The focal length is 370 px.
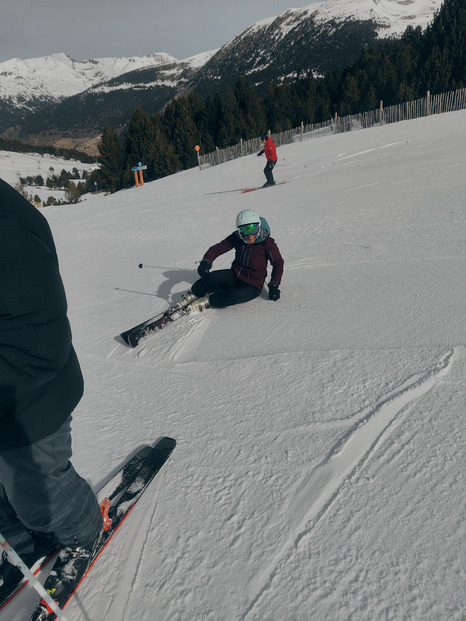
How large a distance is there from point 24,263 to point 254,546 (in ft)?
4.97

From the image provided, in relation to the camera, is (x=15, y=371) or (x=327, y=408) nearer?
(x=15, y=371)

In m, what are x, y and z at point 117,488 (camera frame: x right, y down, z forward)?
(-0.65, 1.00, 2.11)

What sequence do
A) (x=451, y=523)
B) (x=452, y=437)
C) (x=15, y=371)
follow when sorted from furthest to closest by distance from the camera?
(x=452, y=437)
(x=451, y=523)
(x=15, y=371)

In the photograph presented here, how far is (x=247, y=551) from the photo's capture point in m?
1.67

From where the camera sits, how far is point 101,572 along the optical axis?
5.62 feet

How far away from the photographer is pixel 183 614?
4.92ft

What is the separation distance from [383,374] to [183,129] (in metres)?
36.5

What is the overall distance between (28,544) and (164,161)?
3403cm

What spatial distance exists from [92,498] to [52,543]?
1.38ft

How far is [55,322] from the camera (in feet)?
4.68

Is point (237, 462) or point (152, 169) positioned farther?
point (152, 169)

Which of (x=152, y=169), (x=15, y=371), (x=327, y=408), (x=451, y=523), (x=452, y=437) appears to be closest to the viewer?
(x=15, y=371)

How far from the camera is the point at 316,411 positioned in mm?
2408

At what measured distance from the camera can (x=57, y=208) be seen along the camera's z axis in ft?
65.0

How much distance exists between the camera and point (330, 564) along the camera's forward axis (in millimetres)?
1548

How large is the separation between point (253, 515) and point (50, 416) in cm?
107

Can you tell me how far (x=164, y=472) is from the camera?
2.19 metres

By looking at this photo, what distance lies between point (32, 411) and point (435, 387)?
88.4 inches

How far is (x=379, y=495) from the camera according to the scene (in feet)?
5.83

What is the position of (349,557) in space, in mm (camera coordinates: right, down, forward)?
(485, 1028, 1560)

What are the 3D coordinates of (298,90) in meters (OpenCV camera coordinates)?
(6.64, -22.32, 38.00)

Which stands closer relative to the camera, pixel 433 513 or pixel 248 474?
pixel 433 513
